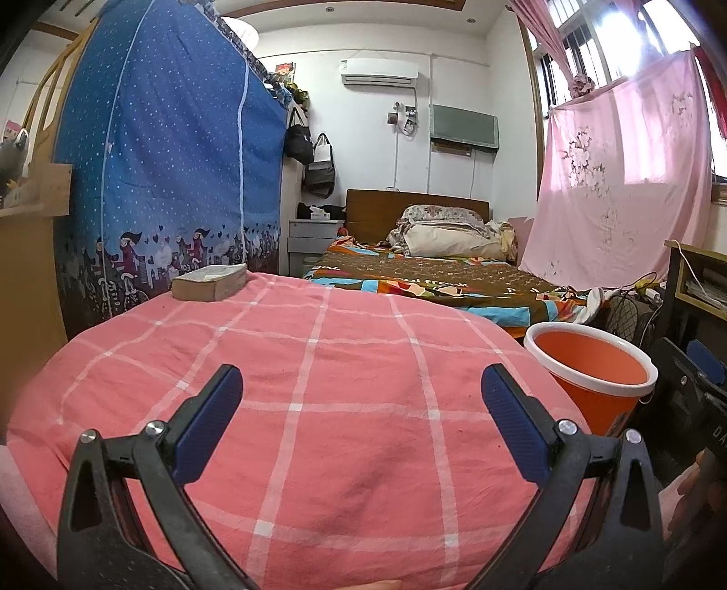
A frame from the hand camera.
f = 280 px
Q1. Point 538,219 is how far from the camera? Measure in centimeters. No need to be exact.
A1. 164 centimeters

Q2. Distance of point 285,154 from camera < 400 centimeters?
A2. yes

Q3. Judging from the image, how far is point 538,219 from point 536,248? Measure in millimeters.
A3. 215 millimeters

